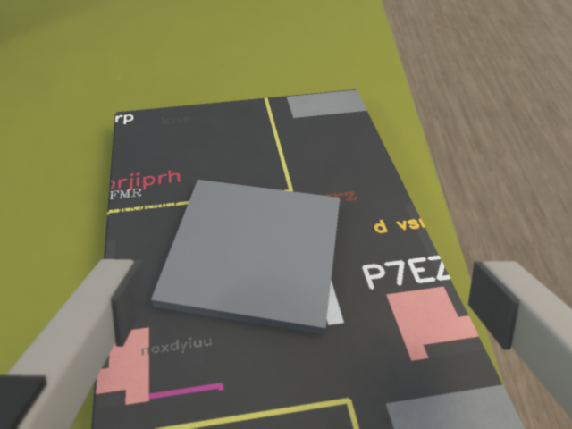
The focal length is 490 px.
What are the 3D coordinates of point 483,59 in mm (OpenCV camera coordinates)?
(828, -653, 2098)

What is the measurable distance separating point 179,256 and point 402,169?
0.115 meters

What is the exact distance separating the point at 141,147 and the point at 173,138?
0.050ft

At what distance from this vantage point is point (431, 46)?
215.8 centimetres

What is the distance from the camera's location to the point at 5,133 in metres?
0.240

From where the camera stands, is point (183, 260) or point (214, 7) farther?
point (214, 7)

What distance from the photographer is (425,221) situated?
20.9 centimetres

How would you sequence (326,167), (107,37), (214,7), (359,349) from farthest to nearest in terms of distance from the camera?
1. (214,7)
2. (107,37)
3. (326,167)
4. (359,349)

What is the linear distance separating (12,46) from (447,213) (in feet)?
0.895

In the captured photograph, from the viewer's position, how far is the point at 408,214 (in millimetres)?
196

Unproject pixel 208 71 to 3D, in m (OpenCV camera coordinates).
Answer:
(-0.045, -0.083, 0.281)

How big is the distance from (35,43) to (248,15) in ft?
0.452

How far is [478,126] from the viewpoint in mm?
1792

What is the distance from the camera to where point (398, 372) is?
0.152 metres

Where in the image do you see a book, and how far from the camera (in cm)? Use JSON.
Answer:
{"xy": [377, 296], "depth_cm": 17.0}

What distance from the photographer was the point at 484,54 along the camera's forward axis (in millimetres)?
2123

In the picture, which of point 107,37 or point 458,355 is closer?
point 458,355

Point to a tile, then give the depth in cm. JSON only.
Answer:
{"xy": [252, 256], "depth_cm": 17.4}

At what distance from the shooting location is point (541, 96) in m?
1.924
